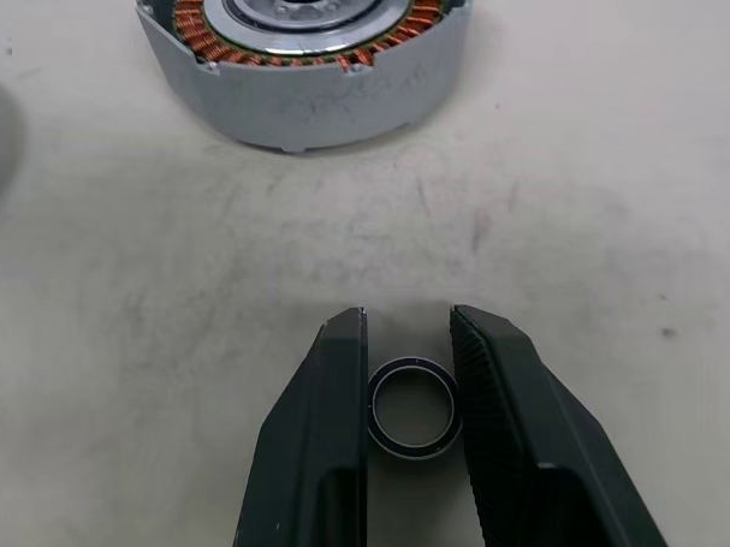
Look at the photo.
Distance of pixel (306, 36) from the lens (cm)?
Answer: 12.5 cm
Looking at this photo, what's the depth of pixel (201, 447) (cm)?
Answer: 9.2 cm
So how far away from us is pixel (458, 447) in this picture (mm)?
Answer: 91 mm
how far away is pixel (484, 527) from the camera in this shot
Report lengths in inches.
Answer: 3.0 in
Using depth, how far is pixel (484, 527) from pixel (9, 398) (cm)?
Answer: 9.8 cm
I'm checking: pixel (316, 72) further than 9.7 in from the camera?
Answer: No
